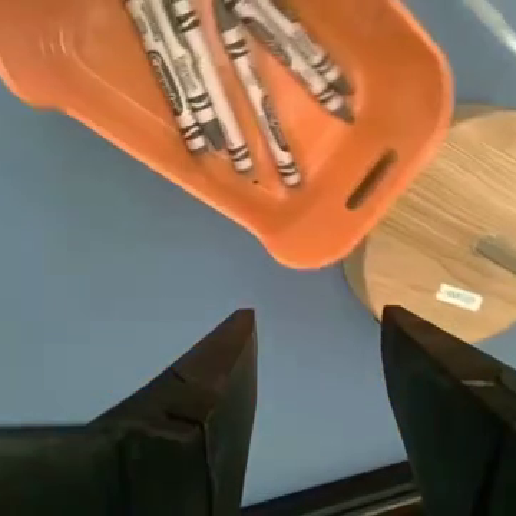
- Relative to the gripper in the camera image, which side does the crayon at pixel x=156, y=55 occupy, left or right?
A: right
B: left
- B
- Does the left side of the frame lie nearer to the crayon at pixel x=156, y=55 than the right side does?
A: yes
B: no
- A
